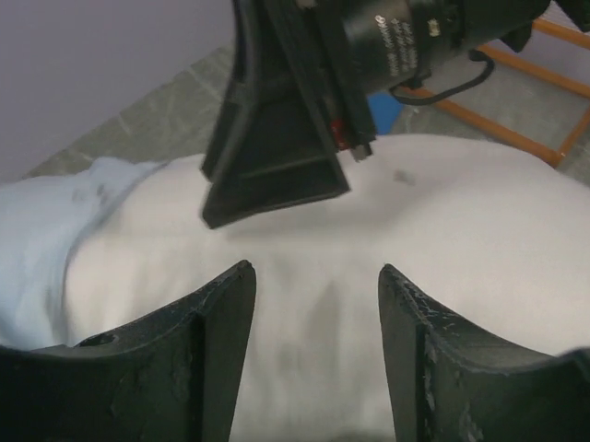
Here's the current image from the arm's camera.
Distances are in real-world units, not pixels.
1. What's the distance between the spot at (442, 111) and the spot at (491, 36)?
I'd say 440 millimetres.
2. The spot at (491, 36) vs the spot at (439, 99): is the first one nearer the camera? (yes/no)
yes
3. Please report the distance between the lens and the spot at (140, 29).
Somewhere near 624 millimetres.
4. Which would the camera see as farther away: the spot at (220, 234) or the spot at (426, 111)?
The spot at (426, 111) is farther.
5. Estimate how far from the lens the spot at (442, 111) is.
Its depth is about 602 millimetres.
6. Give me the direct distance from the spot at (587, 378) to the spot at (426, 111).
Close to 630 millimetres.
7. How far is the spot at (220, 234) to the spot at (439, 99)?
Around 479 millimetres.
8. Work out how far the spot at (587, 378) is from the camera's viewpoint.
I'd estimate 32 millimetres.
